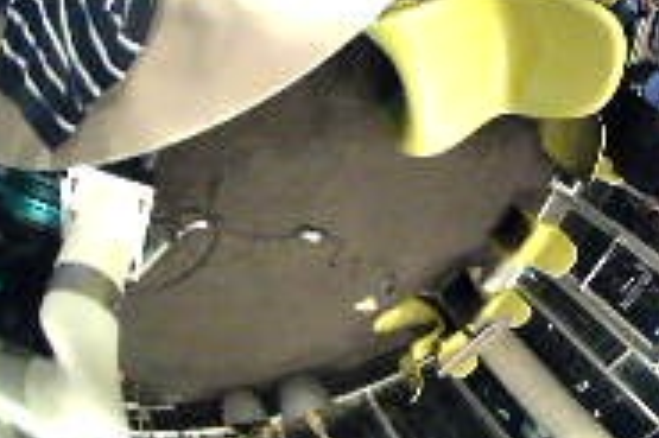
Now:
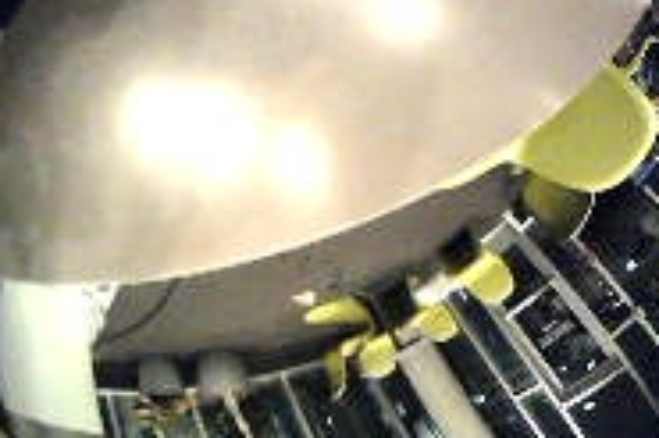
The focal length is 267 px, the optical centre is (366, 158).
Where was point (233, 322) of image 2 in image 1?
[303, 341]
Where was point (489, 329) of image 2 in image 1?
[566, 304]
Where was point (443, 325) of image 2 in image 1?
[517, 310]
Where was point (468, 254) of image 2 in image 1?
[523, 231]
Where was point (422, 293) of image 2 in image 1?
[490, 284]
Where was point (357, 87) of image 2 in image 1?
[203, 42]
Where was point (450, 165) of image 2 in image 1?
[278, 68]
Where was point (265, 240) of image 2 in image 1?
[196, 115]
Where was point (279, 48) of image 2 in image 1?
[175, 38]
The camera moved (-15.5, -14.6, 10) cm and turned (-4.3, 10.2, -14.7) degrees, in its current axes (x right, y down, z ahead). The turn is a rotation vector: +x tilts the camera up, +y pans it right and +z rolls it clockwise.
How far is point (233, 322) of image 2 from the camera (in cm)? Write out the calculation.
Same point in image 1: (303, 341)
Lens distortion: too large to triangulate
Depth ~ 175.6 cm
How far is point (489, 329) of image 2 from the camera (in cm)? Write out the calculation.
Same point in image 1: (566, 304)
Lens distortion: too large to triangulate
Depth ~ 384.1 cm
